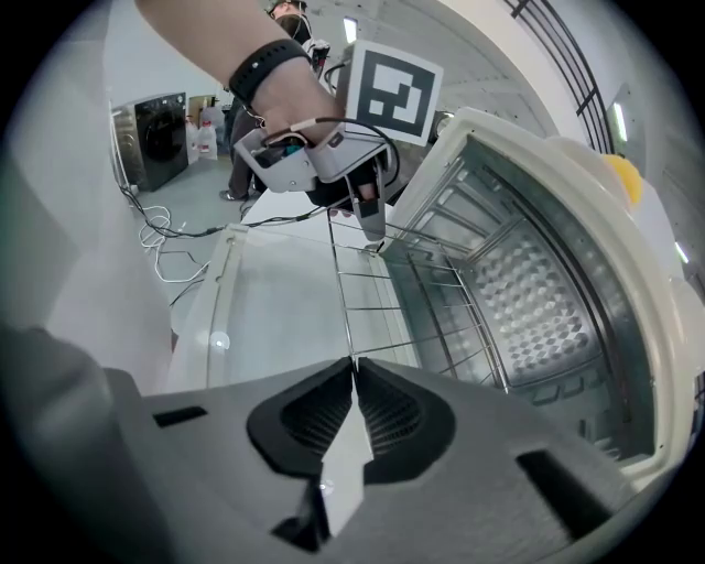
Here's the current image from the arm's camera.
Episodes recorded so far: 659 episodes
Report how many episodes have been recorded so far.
So far, 659 episodes have been recorded.
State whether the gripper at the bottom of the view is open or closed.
It looks closed.
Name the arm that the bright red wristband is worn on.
The wristband is black, not red.
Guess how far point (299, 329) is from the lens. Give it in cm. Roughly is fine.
roughly 18 cm
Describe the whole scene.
A wide-angle view looks over a gripper towards a cream-coloured oven with its door lowered and a wire rack partly out. A person wearing a black wristband holds another gripper-like device with a black-and-white square marker on it near the rack. In the background are a dark front-loading machine, some plastic jugs and cables on the floor.
